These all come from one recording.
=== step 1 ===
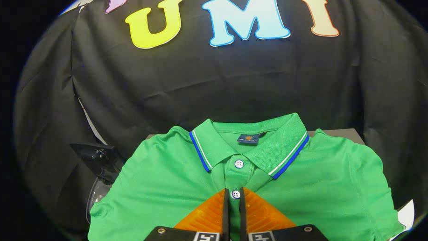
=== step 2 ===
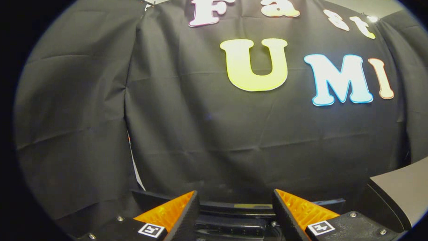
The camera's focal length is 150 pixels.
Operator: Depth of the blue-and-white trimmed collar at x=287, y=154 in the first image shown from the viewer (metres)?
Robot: 0.164 metres
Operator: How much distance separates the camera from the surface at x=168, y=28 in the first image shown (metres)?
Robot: 0.589 metres
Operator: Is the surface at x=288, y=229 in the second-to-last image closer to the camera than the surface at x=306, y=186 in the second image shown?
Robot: Yes
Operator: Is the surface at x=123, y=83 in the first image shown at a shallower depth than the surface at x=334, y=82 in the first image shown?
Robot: No
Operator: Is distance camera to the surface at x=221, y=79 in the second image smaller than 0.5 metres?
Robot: No
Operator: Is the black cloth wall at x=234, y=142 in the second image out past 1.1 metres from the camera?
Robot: No
